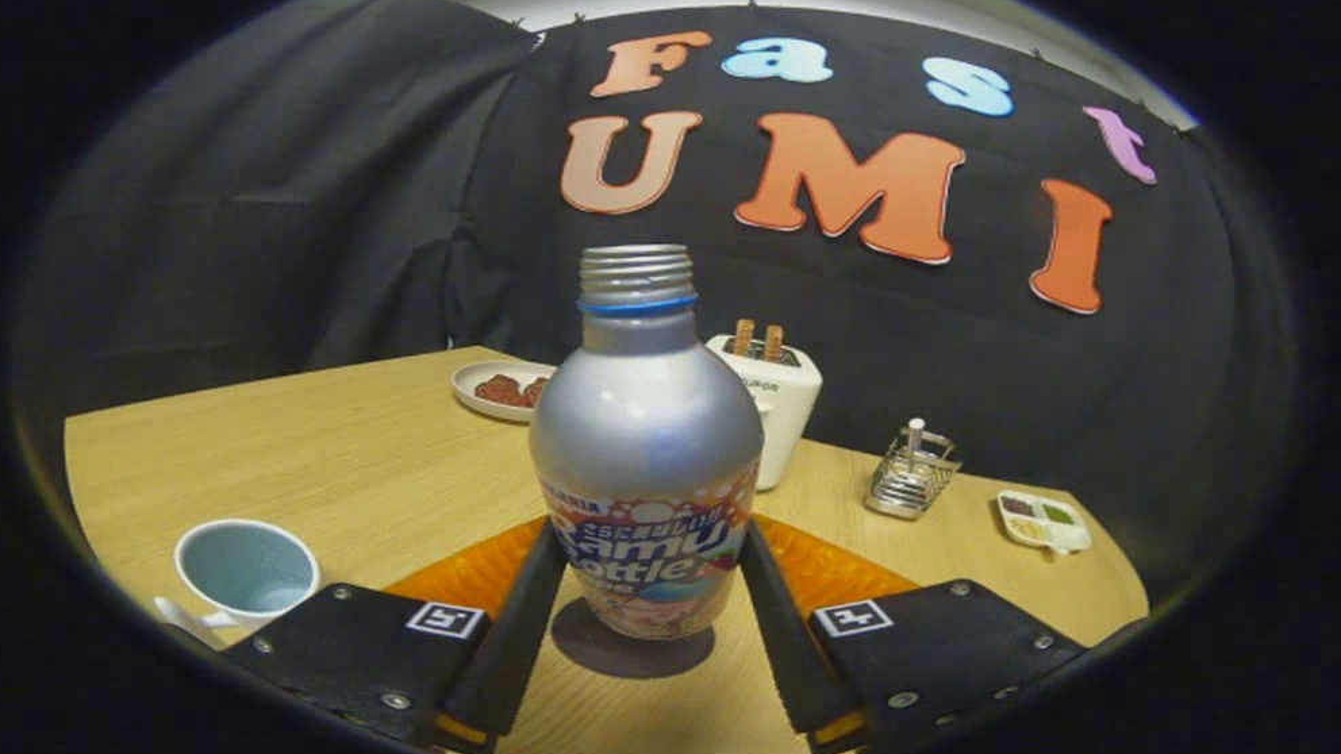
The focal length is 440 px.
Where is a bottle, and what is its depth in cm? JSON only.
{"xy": [645, 460], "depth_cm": 9.7}
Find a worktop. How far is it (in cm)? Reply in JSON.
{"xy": [345, 449], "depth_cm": 34.8}
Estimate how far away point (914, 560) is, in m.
0.339
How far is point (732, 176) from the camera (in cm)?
72.7
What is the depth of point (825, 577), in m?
0.099
